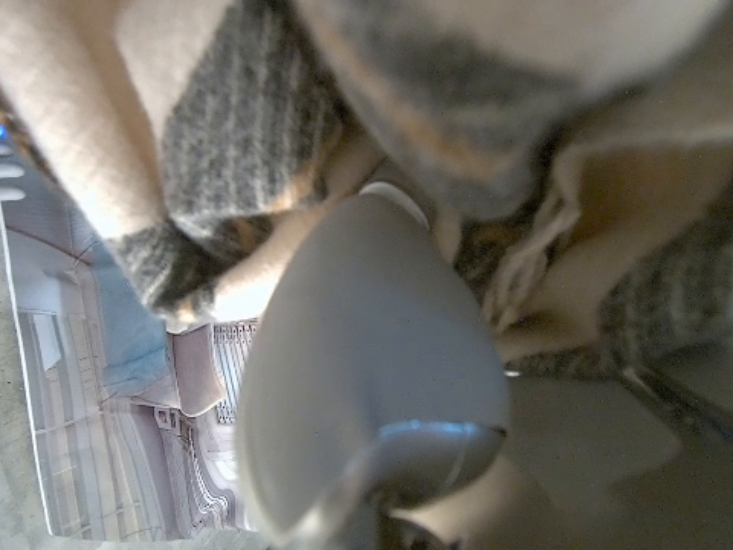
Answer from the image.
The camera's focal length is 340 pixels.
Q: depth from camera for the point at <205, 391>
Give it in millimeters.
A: 656
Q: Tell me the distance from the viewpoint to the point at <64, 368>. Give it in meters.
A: 0.811
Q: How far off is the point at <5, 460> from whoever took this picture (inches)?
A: 31.5
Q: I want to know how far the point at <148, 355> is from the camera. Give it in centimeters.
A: 77.9
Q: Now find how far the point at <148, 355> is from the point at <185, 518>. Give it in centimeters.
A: 35.7
